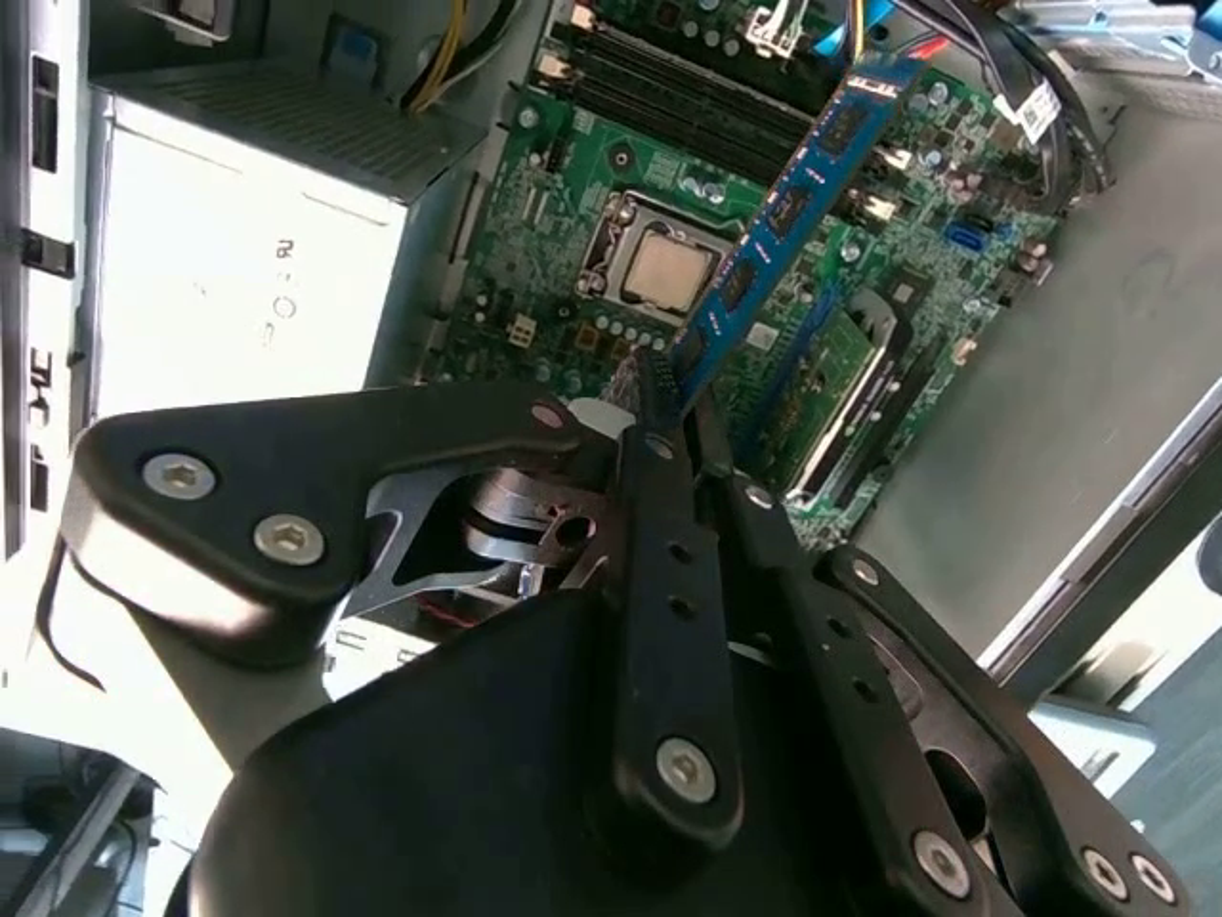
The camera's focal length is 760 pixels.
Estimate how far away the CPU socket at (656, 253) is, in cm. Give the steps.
Real size ≈ 4.7 cm
Opposite edges: (634, 310), (673, 213)
Size in pixels = √((673 − 634)² + (310 − 213)²) = 105 px
Depth = focal length × real size ÷ size in pixels = 760 × 4.7 ÷ 105 = 34.0 cm
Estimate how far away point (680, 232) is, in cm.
33.9
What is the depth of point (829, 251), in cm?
34.7
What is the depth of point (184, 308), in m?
0.216
